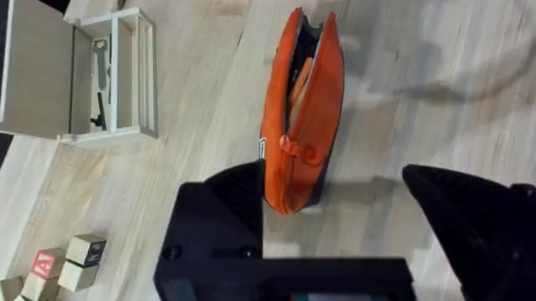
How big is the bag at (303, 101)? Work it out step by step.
Real size ~ 22.0 cm
Edges: (287, 212), (314, 28)
Size in the image = sqrt((314 - 287)**2 + (212 - 28)**2) = 186 px
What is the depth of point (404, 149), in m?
0.363
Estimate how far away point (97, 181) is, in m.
0.442
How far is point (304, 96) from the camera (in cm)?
30.7
